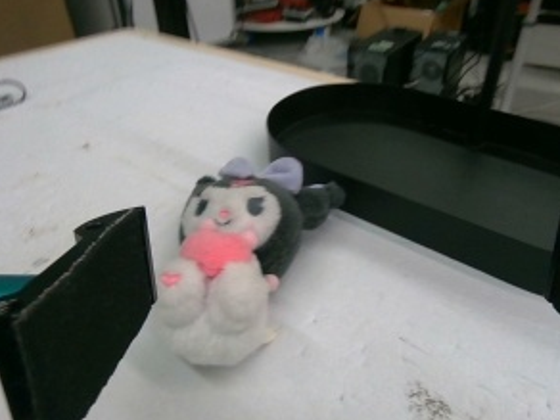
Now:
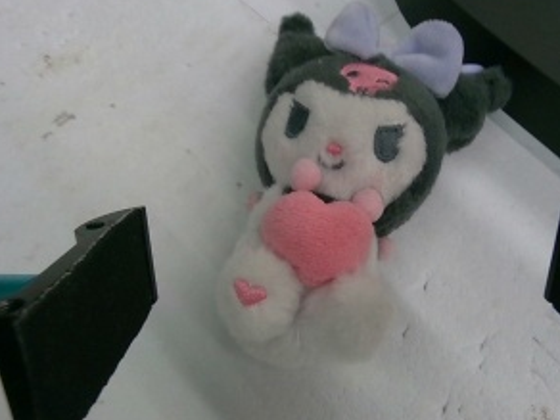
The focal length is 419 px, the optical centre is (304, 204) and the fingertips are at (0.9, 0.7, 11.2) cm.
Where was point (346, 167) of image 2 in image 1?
[232, 222]
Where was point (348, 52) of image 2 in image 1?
[231, 176]
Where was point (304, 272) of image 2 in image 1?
[205, 265]
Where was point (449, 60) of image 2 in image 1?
[293, 172]
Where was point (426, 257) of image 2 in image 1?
[312, 302]
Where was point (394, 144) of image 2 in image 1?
[259, 205]
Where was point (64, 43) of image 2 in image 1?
[45, 221]
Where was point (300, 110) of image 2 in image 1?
[203, 202]
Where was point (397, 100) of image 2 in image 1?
[259, 185]
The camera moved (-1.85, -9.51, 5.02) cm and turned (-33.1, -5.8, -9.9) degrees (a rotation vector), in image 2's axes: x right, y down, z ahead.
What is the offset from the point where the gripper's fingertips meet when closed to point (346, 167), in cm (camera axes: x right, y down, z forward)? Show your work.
Same point in image 1: (232, 222)
Lens distortion: small
Without the rotation = (232, 222) rotated by (33.1, 5.8, 9.9) degrees = (289, -53)
Shift in y = -53 - 167 = -220 px
Pixels from centre = -53 - 204 = -257 px
Depth = (focal length × move down - pixels from centre × move ahead) / shift = (419 × (-9.51) - (-257) × 5.02) / (-220) = (-3984.69 - (-1290.14)) / (-220) = -2694.55 / (-220) = 12.2 cm
Right of the camera = (x - centre x) × depth / focal length = (346 - 304) × 12.2 / 419 = 1.2 cm
Down from the camera = (y - centre y) × depth / focal length = (167 - 204) × 12.2 / 419 = -1.1 cm
From the fingertips = (right, down, depth) - fingertips = (1.2, -1.1, 12.2) - (0.9, 0.7, 11.2) = (0.3, -1.8, 1.0) cm
If I closed now, would that point be between the fingertips? maybe
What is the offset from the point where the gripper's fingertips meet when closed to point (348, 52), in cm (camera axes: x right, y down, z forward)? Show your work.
Same point in image 1: (231, 176)
Lens distortion: small
Without the rotation = (231, 176) rotated by (33.1, 5.8, 9.9) degrees = (294, -120)
Shift in y = -120 - 52 = -172 px
Pixels from centre = -120 - 204 = -324 px
Depth = (focal length × move down - pixels from centre × move ahead) / shift = (419 × (-9.51) - (-324) × 5.02) / (-172) = (-3984.69 - (-1626.48)) / (-172) = -2358.21 / (-172) = 13.7 cm
Right of the camera = (x - centre x) × depth / focal length = (348 - 304) × 13.7 / 419 = 1.4 cm
Down from the camera = (y - centre y) × depth / focal length = (52 - 204) × 13.7 / 419 = -5.0 cm
From the fingertips = (right, down, depth) - fingertips = (1.4, -5.0, 13.7) - (0.9, 0.7, 11.2) = (0.5, -5.7, 2.5) cm
If I closed now, would that point be between the fingertips? no
